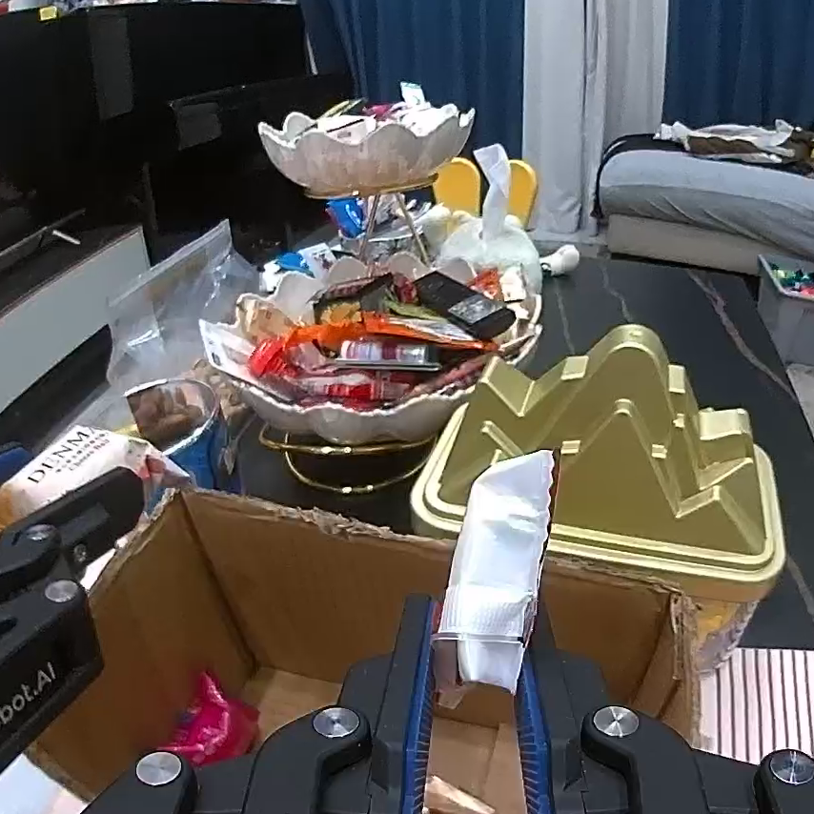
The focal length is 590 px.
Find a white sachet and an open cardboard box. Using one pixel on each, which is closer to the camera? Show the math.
White sachet: at (501, 571), depth ≈ 9.8 cm
Open cardboard box: at (370, 557), depth ≈ 23.9 cm
Compare the depths: 9.8 < 23.9
Closer to the camera: white sachet
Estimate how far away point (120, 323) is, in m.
0.436
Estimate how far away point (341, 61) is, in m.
2.162
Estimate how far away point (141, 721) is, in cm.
22.8
